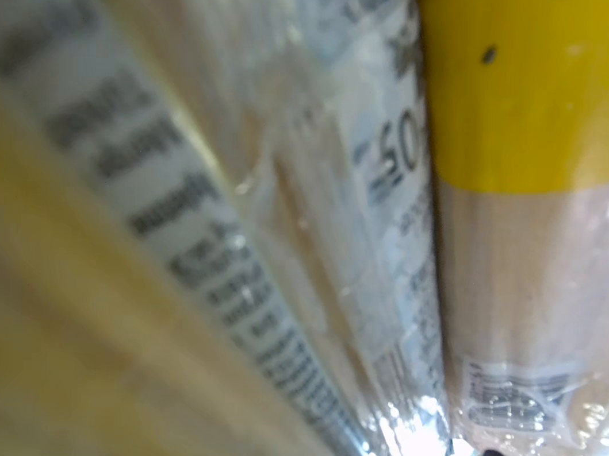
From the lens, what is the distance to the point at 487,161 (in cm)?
7.1

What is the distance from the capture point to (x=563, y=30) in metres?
0.055

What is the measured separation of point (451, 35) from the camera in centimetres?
6.2

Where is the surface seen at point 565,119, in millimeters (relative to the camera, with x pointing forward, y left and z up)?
(61, -39, 15)

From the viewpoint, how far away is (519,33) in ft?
0.184

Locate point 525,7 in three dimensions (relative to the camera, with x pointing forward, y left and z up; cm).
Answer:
(5.4, -2.9, 2.7)

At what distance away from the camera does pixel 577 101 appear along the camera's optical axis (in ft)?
0.195

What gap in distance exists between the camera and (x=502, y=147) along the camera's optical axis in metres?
0.068

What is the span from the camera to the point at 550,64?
0.057 m

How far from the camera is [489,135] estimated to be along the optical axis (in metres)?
0.068

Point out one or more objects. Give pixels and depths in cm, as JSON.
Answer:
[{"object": "yellow-topped bag", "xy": [576, 48], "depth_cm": 5.6}]
